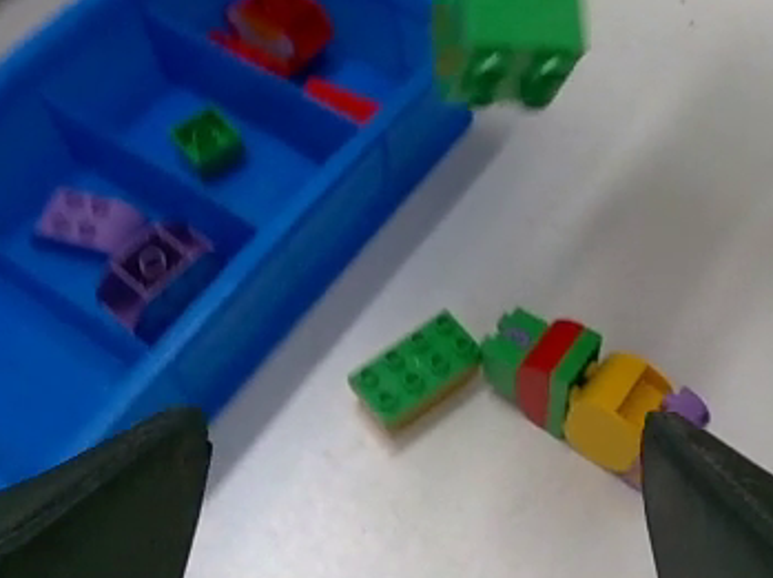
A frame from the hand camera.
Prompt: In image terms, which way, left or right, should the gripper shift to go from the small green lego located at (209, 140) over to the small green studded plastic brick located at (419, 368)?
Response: right

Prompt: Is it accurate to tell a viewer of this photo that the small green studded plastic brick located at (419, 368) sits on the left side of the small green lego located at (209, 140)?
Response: no

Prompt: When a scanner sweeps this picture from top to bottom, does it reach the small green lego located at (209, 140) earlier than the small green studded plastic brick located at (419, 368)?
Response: yes

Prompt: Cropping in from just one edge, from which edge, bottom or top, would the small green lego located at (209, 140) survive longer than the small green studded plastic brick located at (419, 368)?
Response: bottom

